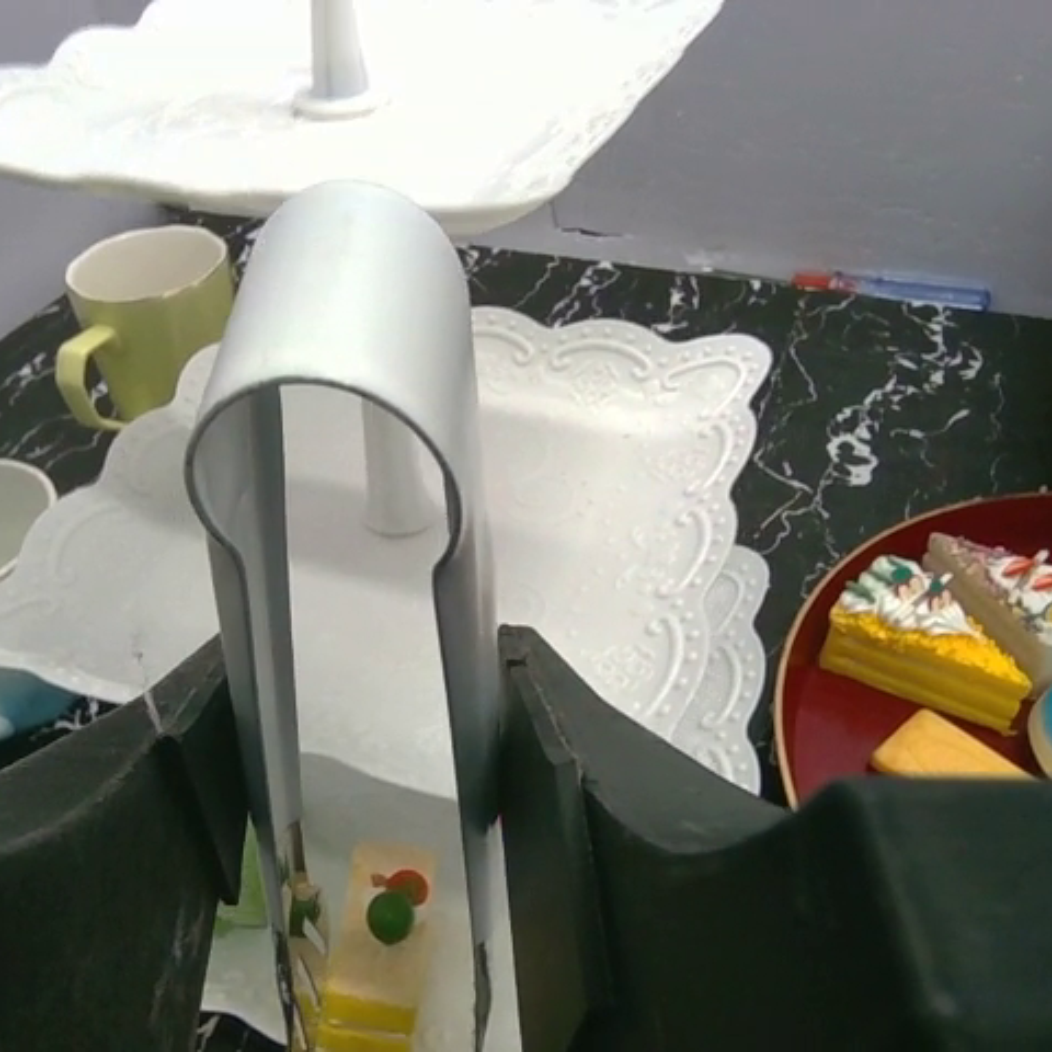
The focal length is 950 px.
the yellow cake slice seen at <904, 645> grip opening:
4.4 cm.
